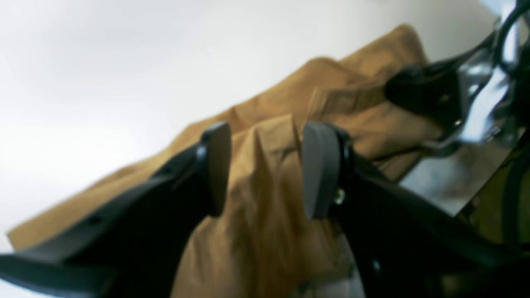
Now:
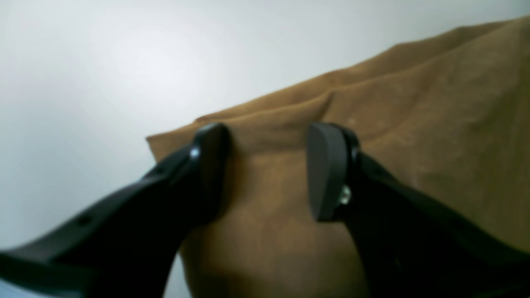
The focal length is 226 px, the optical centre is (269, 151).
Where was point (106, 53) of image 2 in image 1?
out of view
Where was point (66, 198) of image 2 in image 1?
out of view
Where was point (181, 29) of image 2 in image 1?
[45, 153]
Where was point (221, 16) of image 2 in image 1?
[74, 137]
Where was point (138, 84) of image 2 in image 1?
[14, 200]
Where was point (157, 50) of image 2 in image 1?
[28, 172]
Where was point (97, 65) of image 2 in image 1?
out of view
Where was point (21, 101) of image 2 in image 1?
out of view
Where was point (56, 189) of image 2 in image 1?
out of view
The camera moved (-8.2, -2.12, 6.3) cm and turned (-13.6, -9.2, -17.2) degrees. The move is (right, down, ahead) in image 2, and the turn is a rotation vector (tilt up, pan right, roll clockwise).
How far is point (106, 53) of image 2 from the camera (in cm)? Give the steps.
Same point in image 1: out of view, so can't triangulate
Depth by eye: about 11.6 cm
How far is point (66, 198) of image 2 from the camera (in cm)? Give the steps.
Same point in image 1: out of view, so can't triangulate
Depth by eye: about 11.2 cm
